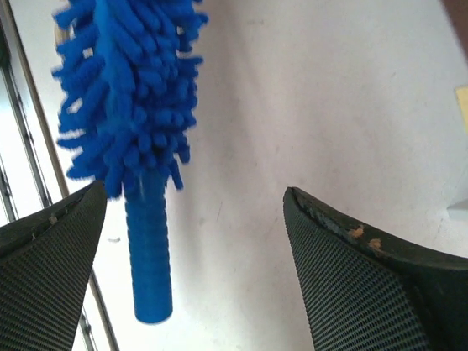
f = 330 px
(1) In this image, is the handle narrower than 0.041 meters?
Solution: yes
